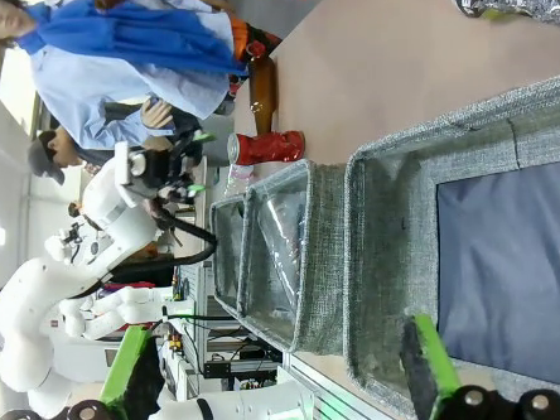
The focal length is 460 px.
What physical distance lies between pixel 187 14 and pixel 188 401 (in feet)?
3.308

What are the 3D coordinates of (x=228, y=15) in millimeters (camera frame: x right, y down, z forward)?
(-142, -551, 1210)

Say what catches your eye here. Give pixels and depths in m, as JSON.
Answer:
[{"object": "basket", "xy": [493, 112], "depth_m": 0.267}]

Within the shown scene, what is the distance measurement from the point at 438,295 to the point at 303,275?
0.141 meters

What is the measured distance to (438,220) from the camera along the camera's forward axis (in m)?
0.411

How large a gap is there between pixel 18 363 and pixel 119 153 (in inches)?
17.72

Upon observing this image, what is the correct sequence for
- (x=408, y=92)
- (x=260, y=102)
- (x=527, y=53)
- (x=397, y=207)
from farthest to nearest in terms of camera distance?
1. (x=260, y=102)
2. (x=408, y=92)
3. (x=397, y=207)
4. (x=527, y=53)

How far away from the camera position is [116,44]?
3.683ft

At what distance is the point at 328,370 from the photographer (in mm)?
636

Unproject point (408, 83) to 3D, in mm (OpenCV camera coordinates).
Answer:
(144, -141, 484)

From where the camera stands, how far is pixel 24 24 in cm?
112.6

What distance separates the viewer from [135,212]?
0.890m

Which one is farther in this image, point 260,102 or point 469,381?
point 260,102

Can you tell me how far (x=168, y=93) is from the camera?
1206mm

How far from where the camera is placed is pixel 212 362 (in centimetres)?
233.9

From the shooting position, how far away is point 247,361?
238.2 centimetres

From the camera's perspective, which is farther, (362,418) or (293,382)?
(293,382)

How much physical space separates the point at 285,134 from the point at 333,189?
296mm
